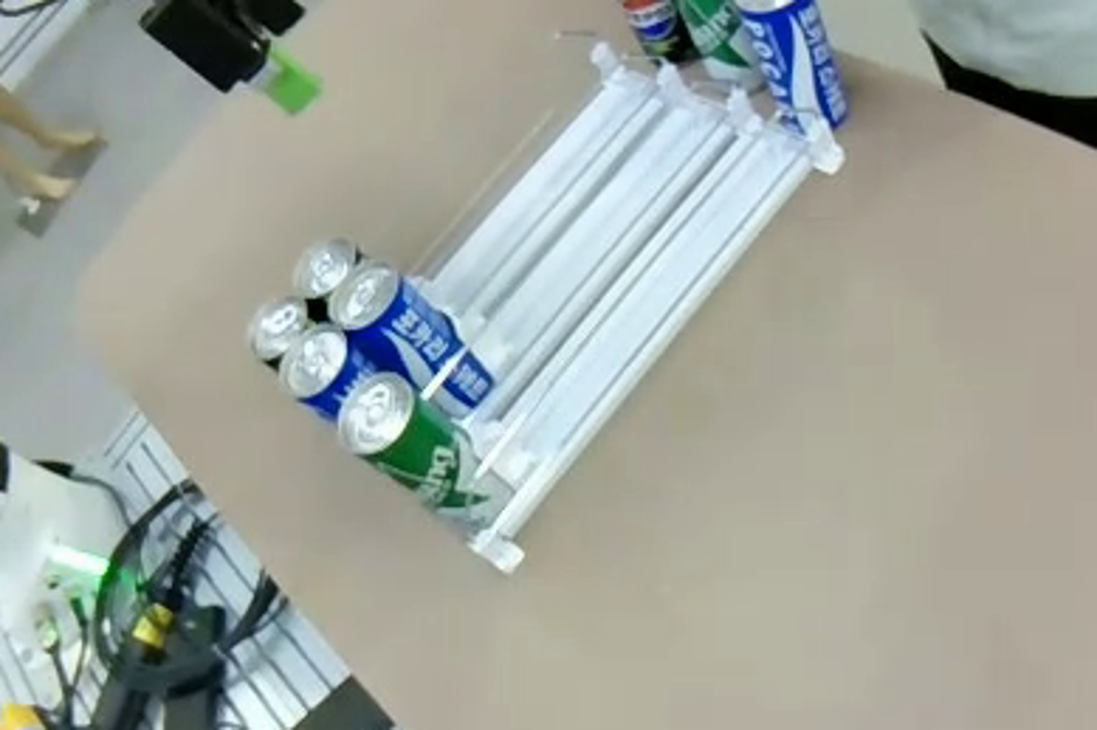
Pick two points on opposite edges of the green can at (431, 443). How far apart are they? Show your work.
True size ≈ 4.7 cm
Edge pixels: (399, 481), (450, 421)
Size in pixels = √((450 − 399)² + (481 − 421)²) = 79 px
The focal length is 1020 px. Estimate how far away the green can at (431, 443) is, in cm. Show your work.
Depth = focal length × true size ÷ size in pixels = 1020 × 4.7 ÷ 79 = 60.7 cm
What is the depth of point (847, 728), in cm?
54.8
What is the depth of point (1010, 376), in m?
0.595
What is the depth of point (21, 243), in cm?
301.7
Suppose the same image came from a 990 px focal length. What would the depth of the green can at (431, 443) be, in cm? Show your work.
Depth = focal length × true size ÷ size in pixels = 990 × 4.7 ÷ 79 = 58.9 cm
